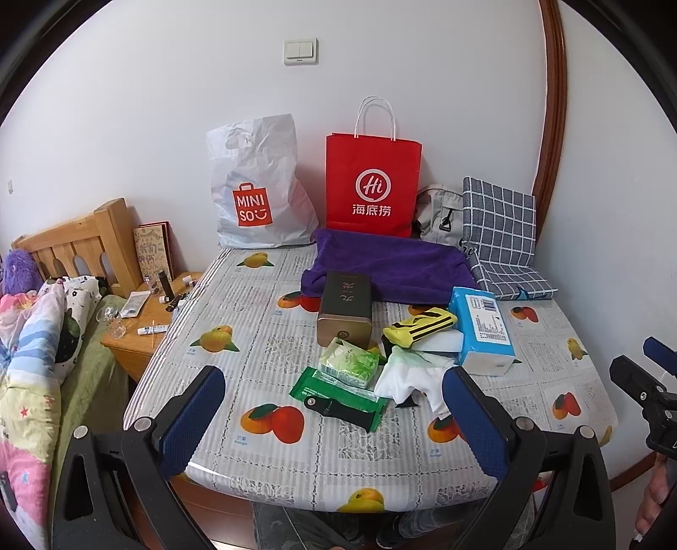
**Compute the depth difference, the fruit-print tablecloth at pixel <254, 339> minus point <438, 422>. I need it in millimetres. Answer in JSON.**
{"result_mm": 109}

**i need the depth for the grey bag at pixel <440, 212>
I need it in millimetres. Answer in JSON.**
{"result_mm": 632}

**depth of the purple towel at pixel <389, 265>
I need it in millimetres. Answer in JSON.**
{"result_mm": 587}

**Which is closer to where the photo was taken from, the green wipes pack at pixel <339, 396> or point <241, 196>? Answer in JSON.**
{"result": "green wipes pack at pixel <339, 396>"}

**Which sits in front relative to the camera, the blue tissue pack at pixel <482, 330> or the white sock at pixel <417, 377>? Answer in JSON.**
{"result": "white sock"}

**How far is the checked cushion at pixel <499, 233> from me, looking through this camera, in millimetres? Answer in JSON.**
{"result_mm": 571}

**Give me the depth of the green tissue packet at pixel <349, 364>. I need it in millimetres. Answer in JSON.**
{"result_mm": 344}

